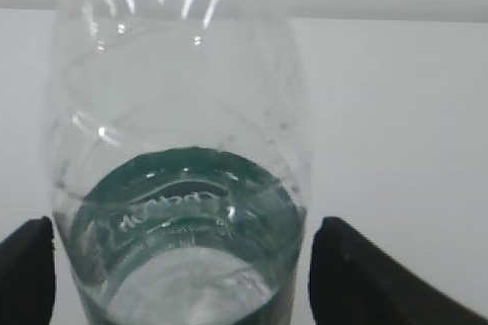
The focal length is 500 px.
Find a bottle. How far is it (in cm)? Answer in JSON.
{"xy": [168, 24], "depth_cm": 39.6}
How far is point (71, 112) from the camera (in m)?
0.30
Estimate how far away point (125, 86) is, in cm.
32.2
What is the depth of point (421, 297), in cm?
8.1
